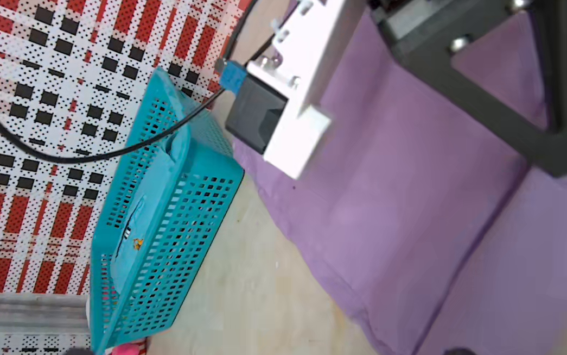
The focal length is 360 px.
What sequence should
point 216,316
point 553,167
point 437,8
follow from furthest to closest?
point 216,316 → point 553,167 → point 437,8

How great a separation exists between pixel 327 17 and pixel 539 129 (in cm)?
9.2

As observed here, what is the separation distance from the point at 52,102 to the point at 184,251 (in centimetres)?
31.8

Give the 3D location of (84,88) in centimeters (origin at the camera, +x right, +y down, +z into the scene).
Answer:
(-32.6, -13.6, 57.4)

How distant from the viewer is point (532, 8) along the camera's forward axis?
0.14m

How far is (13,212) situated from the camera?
1.944 ft

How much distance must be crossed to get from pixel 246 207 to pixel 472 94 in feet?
1.15

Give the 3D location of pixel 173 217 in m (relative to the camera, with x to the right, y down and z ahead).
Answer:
(-0.136, 0.046, 0.445)

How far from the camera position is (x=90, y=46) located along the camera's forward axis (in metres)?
0.55

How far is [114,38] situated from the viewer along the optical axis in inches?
22.34

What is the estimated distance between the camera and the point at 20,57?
510 mm

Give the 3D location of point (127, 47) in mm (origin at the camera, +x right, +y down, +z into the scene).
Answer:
(-259, -201, 582)

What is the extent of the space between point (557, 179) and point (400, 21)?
0.297 feet

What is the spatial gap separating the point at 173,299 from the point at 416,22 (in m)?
0.50

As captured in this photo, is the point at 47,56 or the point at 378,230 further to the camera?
the point at 47,56

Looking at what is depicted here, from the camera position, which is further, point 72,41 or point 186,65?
point 186,65

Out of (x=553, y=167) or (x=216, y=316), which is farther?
(x=216, y=316)

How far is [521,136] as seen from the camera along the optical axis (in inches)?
5.87

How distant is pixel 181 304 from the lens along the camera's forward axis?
550mm

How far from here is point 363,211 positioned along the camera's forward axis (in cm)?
26.8

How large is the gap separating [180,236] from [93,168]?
0.905 ft

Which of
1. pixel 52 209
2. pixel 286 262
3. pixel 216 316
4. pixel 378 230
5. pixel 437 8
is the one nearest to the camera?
pixel 437 8

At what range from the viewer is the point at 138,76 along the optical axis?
0.61 m
